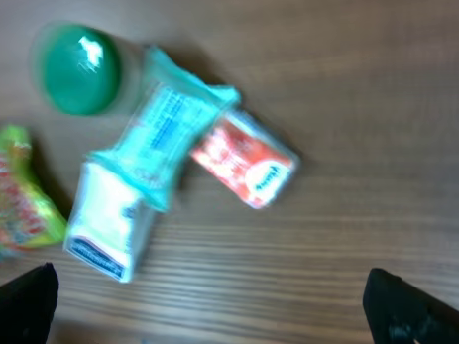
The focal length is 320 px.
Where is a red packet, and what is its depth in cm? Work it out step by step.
Location: (240, 152)
Edge pixels: (213, 129), (281, 187)
Size in pixels = √((281 - 213)² + (187 - 129)²) = 89 px
Actual size ≈ 7.2 cm
Distance from the camera = focal length × actual size / size in pixels = 320 × 7.2 / 89 = 25.9 cm
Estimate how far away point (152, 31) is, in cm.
29.6
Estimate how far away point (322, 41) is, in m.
0.253
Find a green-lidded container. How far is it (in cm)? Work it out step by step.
Location: (86, 64)
Edge pixels: (34, 69), (136, 69)
Size in pixels = 136 - 34 = 102 px
Actual size ≈ 7.7 cm
Distance from the camera = focal length × actual size / size in pixels = 320 × 7.7 / 102 = 24.2 cm
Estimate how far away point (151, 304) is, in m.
0.347
